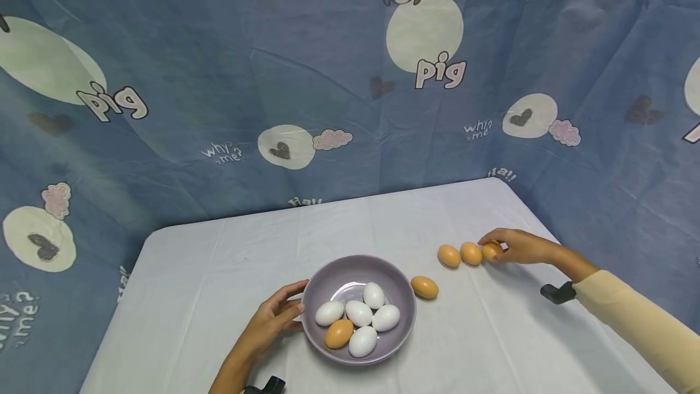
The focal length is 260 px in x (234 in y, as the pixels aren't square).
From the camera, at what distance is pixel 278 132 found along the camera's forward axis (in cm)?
54.3

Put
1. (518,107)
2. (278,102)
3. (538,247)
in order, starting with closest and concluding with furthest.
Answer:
(538,247) < (278,102) < (518,107)

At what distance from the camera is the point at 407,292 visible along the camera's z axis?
19.46 inches

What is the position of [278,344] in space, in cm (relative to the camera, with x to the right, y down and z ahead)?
(-14.9, 30.4, 49.1)

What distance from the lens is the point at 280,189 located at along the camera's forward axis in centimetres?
69.9

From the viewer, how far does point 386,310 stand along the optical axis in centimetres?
49.3

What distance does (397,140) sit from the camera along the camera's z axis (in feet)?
2.17

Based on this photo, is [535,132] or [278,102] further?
[535,132]

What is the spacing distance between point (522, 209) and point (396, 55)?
53.0cm

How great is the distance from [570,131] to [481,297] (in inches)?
17.70

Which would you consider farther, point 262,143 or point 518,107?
point 518,107

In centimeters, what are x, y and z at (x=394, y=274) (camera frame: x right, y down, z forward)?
(6.7, 16.5, 50.1)

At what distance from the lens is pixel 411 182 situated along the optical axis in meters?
0.77

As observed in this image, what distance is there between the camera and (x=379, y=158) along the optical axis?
68.5 centimetres

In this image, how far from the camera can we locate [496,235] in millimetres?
547

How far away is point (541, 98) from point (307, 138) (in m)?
0.55

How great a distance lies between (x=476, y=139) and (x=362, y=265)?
0.45m

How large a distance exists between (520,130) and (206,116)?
2.430 ft

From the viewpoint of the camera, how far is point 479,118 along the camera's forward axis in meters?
0.62

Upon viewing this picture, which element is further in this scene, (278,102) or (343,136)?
(343,136)

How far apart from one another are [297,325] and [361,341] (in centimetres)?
13.0

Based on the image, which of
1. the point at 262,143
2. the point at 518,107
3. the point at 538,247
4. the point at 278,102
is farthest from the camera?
the point at 518,107

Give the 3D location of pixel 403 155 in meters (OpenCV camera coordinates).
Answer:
(0.117, -0.120, 0.696)
